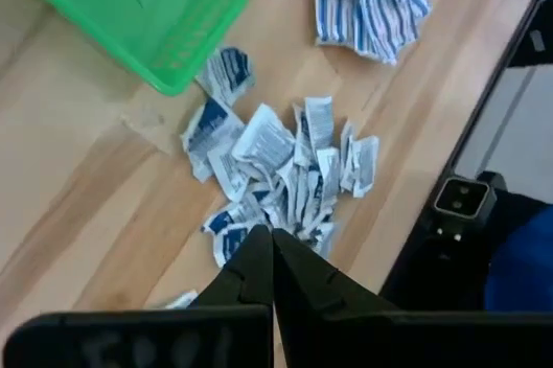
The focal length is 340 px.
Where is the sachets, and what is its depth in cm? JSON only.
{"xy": [271, 170], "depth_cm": 25.1}
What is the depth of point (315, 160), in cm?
26.1
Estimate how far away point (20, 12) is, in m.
0.169
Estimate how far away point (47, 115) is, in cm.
18.2
